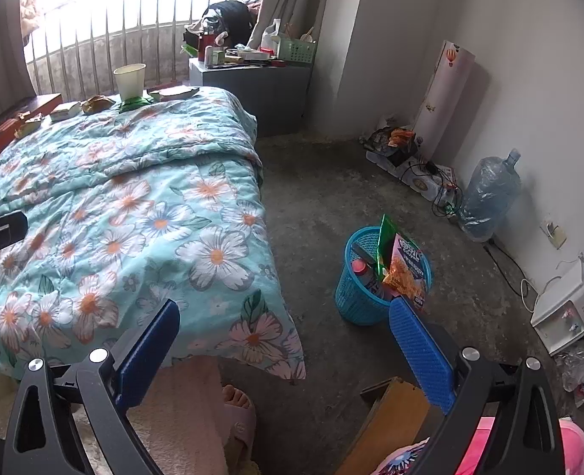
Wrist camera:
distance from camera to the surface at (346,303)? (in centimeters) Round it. 71 cm
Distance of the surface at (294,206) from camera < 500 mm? no
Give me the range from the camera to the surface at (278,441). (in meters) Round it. 0.51 m
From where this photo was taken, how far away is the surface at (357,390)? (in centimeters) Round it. 62 cm
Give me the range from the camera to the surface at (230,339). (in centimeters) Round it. 22 cm
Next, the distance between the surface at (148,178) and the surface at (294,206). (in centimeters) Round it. 77 cm
